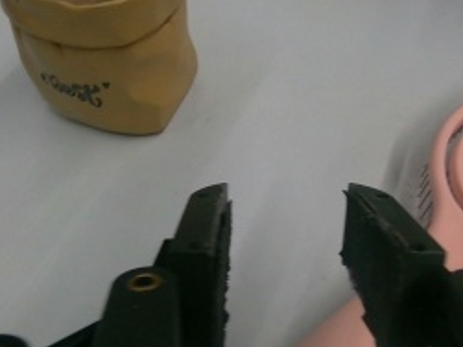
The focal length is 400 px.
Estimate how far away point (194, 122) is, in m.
0.22
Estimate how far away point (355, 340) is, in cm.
12.9
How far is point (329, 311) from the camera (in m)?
0.17
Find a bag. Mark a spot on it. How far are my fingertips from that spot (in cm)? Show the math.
Where the fingertips would meet: pixel (289, 214), depth ≈ 11.2 cm
Bag: pixel (98, 21), depth ≈ 15.1 cm
Forward = object depth − fingertip depth = 15.1 − 11.2 = 3.9 cm
Right of the fingertips ≈ -6.9 cm
Down from the fingertips ≈ -7.1 cm
Straight-line distance = √(forward² + right² + down²) = √(3.9² + (-6.9)² + (-7.1)²) = 10.6 cm
